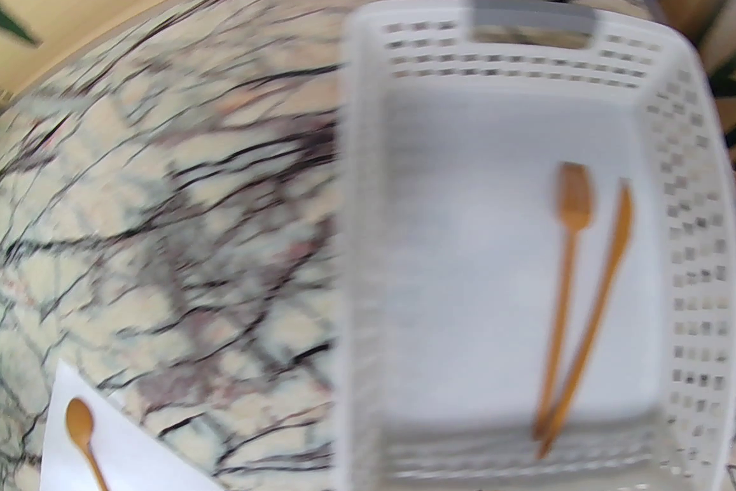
When adding a border on one side to centre the wooden spoon at 77,416, which side is left without a border, right or left?
Answer:
right
Would a gripper starting at the right edge of the image have more or less risk of hitting the wooden spoon at 77,416 than one at the left edge?
Answer:
less
